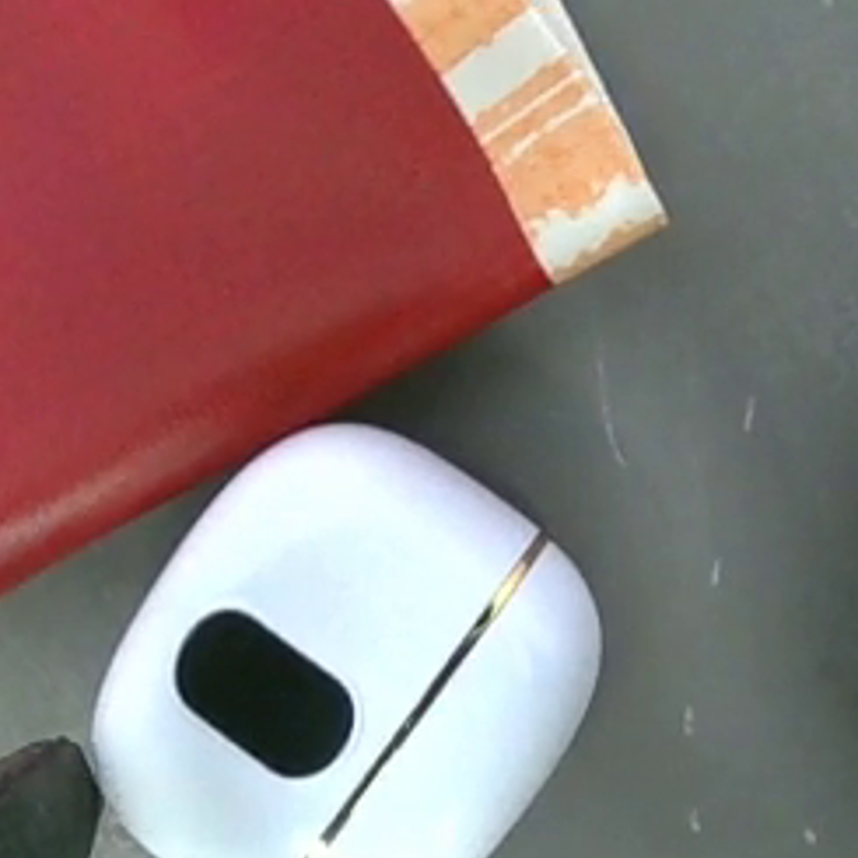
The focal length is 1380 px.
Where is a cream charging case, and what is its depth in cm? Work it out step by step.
Position in the image: (348, 681)
Edge pixels: (167, 573), (522, 810)
Apparent size = √((522 − 167)² + (810 − 573)²) = 427 px
True size ≈ 4.4 cm
Depth = focal length × true size / apparent size = 1380 × 4.4 / 427 = 14.2 cm
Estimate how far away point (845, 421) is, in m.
0.15
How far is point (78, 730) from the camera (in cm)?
16.5
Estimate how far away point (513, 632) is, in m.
0.14
